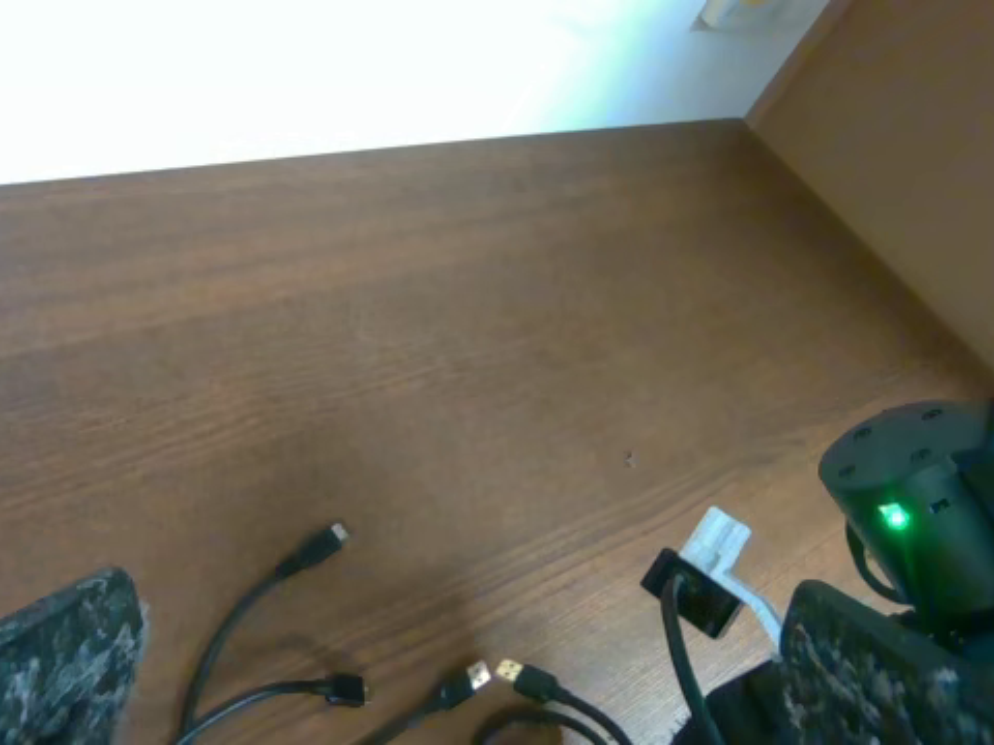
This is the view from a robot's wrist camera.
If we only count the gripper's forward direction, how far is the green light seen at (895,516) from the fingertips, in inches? It's 4.7 in.
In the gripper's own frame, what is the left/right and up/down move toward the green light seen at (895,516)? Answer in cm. Move 15.0 cm to the right and 7.7 cm down.
